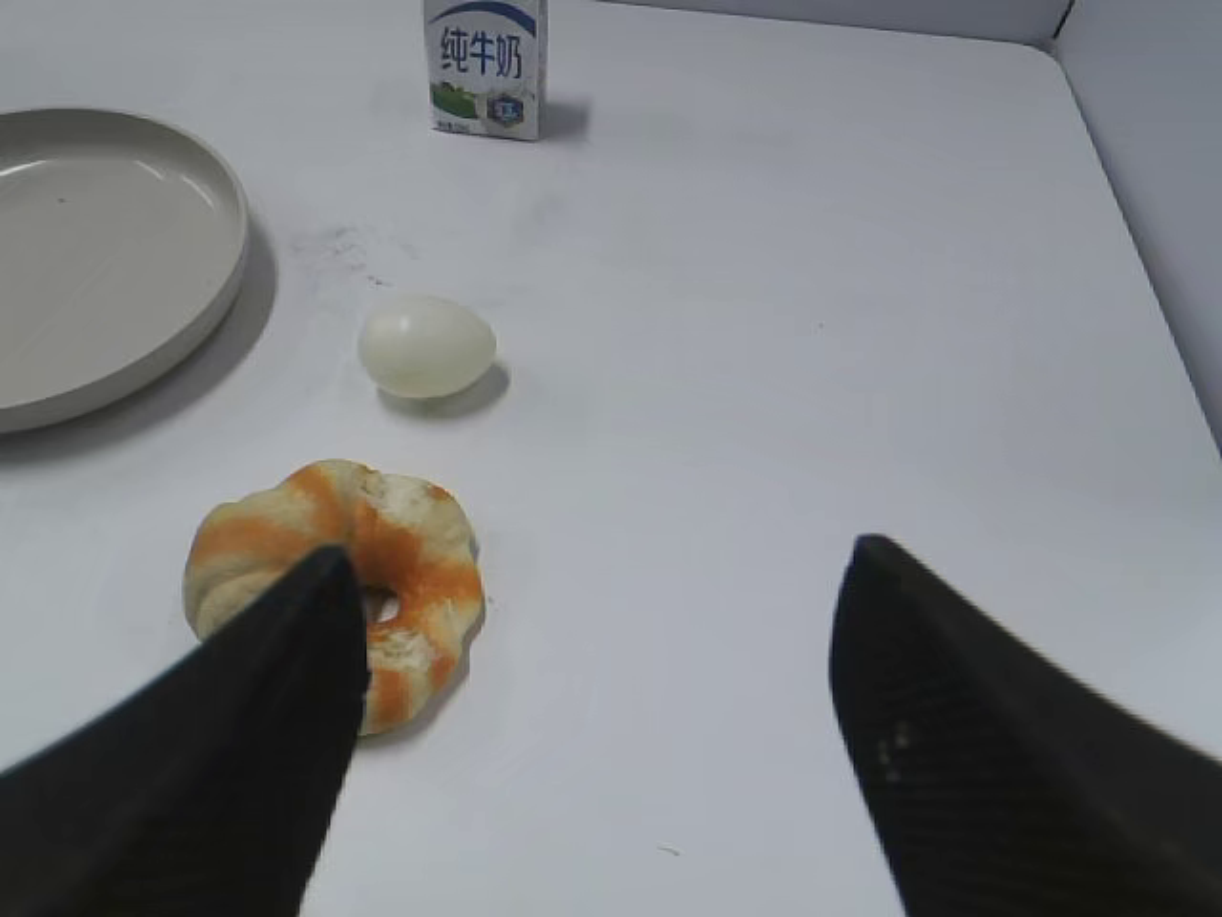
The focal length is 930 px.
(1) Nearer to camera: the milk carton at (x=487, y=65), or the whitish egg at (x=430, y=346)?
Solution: The whitish egg.
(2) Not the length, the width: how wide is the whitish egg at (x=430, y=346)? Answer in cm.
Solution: 5.8 cm.
